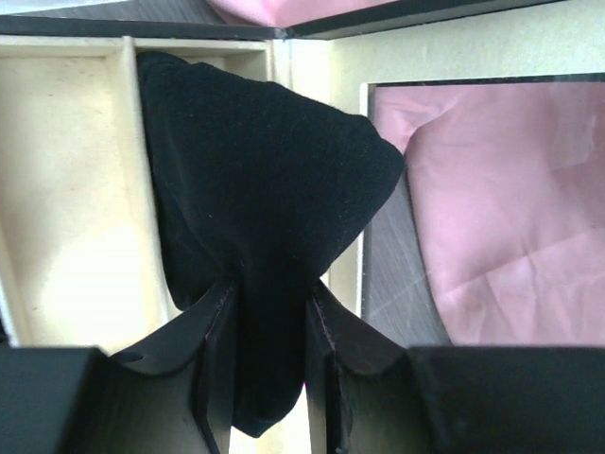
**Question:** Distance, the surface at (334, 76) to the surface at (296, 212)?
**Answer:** 10.3cm

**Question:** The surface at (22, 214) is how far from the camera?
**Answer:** 17.1cm

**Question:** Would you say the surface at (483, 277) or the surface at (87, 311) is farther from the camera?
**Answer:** the surface at (483, 277)

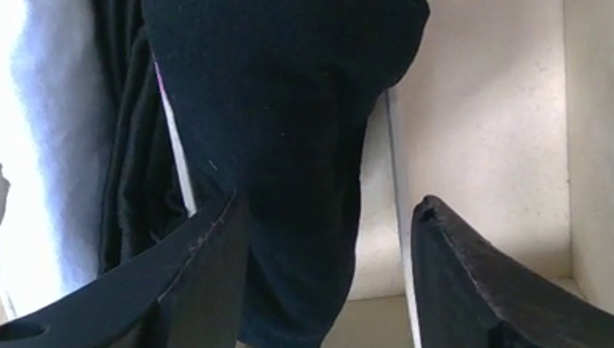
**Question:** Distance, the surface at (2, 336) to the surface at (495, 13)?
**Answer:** 17.1cm

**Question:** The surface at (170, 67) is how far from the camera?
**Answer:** 15.6cm

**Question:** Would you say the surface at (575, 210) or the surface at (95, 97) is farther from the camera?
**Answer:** the surface at (575, 210)

